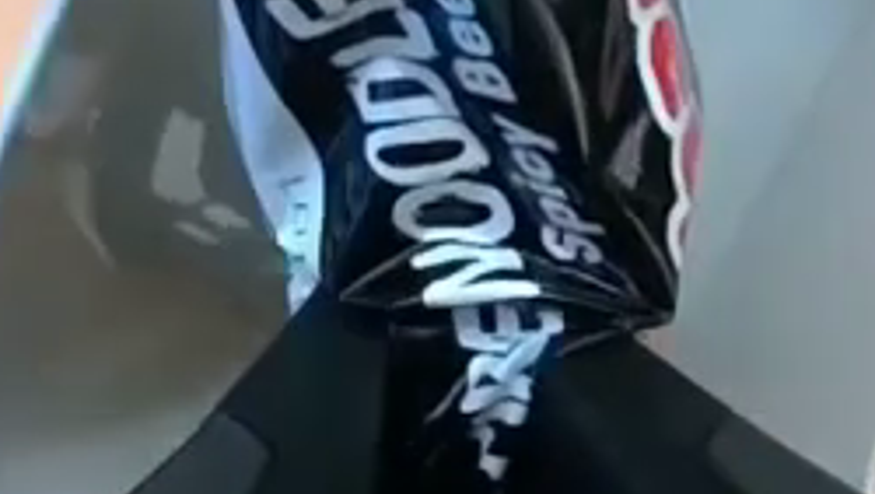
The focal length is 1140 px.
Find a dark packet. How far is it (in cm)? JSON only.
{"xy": [460, 82], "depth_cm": 9.1}
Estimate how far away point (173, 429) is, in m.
0.213
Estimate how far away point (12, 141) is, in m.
0.196
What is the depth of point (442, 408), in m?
0.085
